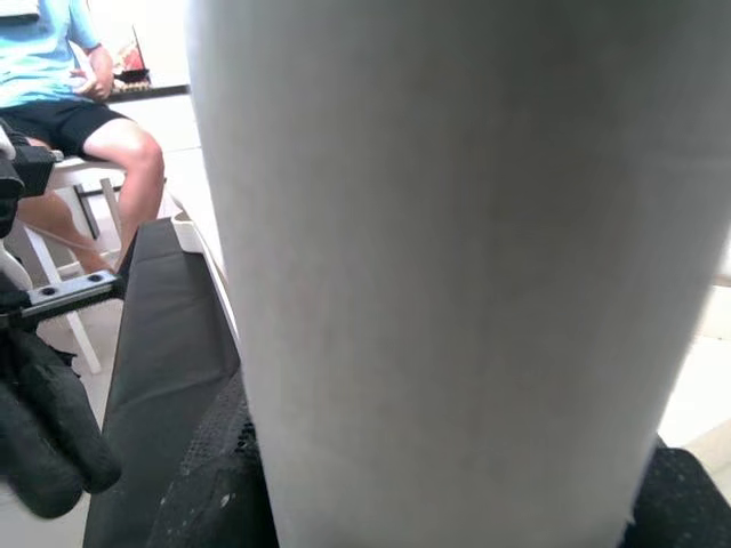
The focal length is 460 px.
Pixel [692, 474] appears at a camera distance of 6.5 centimeters.
